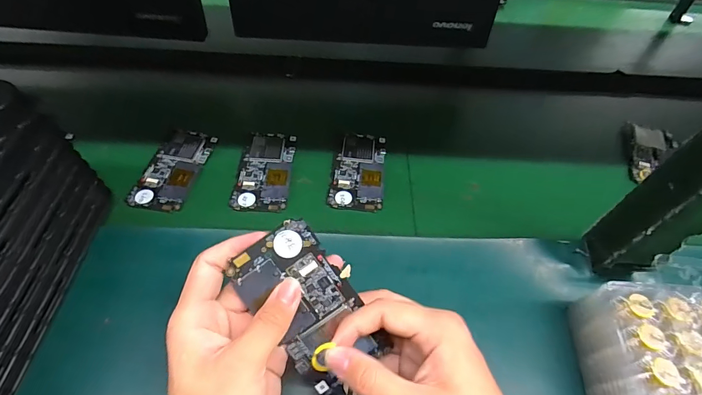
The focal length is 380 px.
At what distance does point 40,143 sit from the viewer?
1.069 feet

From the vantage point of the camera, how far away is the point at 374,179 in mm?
469

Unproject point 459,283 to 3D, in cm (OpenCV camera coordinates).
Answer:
(11.1, 8.9, 38.6)

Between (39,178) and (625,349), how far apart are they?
1.671 feet

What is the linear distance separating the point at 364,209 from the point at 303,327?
0.197 meters

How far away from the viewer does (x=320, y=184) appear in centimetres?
46.3

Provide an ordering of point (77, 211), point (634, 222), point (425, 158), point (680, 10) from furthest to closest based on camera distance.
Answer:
point (680, 10), point (425, 158), point (77, 211), point (634, 222)

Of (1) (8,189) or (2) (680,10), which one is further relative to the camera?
(2) (680,10)

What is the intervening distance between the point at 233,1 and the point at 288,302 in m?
0.437

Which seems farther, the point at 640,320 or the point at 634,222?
the point at 634,222

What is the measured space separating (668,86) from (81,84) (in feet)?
3.146

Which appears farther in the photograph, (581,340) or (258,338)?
(581,340)

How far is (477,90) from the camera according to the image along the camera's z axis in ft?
2.252

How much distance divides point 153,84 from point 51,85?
159mm

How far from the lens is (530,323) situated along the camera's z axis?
36.7 cm

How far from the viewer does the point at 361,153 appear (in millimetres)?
494

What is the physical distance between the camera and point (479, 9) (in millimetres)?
524

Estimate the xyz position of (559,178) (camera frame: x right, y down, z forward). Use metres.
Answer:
(0.271, -0.024, 0.490)

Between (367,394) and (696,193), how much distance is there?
0.284 m

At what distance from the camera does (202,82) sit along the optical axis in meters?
0.651

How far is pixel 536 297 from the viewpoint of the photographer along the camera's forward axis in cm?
38.4

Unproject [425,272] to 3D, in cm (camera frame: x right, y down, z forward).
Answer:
(7.7, 7.8, 39.1)

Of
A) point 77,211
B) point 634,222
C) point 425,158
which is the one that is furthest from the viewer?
point 425,158
